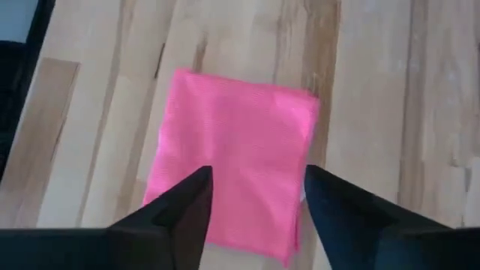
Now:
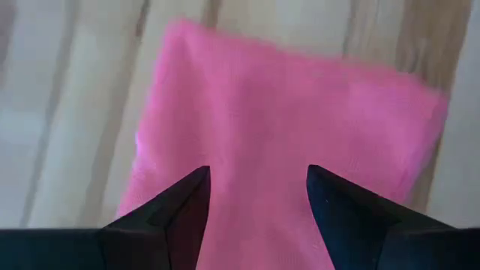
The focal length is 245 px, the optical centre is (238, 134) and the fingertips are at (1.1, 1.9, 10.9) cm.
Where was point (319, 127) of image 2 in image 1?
[260, 121]
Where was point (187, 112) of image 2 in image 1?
[188, 120]
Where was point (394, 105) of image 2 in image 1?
[298, 107]
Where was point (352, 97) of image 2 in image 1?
[276, 104]
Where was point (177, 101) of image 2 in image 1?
[182, 114]
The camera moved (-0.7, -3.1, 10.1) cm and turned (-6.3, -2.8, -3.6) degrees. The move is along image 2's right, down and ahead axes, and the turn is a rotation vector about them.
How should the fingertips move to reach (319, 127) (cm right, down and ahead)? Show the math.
Match in image 1: (260, 121)
Lens distortion: small
Without the rotation = (260, 121) rotated by (6.3, 2.8, 3.6) degrees = (274, 95)
Disparity in x = 274 − 319 = -45 px
Pixels from centre = 274 − 238 = 36 px
Depth = (focal length × move right − pixels from centre × move ahead) ÷ disparity = (245 × (-0.7) − 36 × 10.1) ÷ (-45) = (-171.5 − 363.6) ÷ (-45) = -535.1 ÷ (-45) = 11.9 cm
Right of the camera = (x − centre x) × depth ÷ focal length = (319 − 238) × 11.9 ÷ 245 = 3.9 cm
Down from the camera = (y − centre y) × depth ÷ focal length = (127 − 134) × 11.9 ÷ 245 = -0.3 cm
From the fingertips = (right, down, depth) − fingertips = (3.9, -0.3, 11.9) − (1.1, 1.9, 10.9) = (2.8, -2.2, 1.0) cm
Between the fingers? no
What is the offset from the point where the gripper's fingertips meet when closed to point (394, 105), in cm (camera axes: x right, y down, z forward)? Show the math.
Match in image 1: (298, 107)
Lens distortion: small
Without the rotation = (298, 107) rotated by (6.3, 2.8, 3.6) degrees = (315, 83)
Disparity in x = 315 − 394 = -79 px
Pixels from centre = 315 − 238 = 77 px
Depth = (focal length × move right − pixels from centre × move ahead) ÷ disparity = (245 × (-0.7) − 77 × 10.1) ÷ (-79) = (-171.5 − 777.7) ÷ (-79) = -949.2 ÷ (-79) = 12.0 cm
Right of the camera ≈ 7.8 cm
Down from the camera ≈ -1.5 cm
From the fingertips = (right, down, depth) − fingertips = (7.8, -1.5, 12.0) − (1.1, 1.9, 10.9) = (6.7, -3.4, 1.1) cm
Between the fingers? no
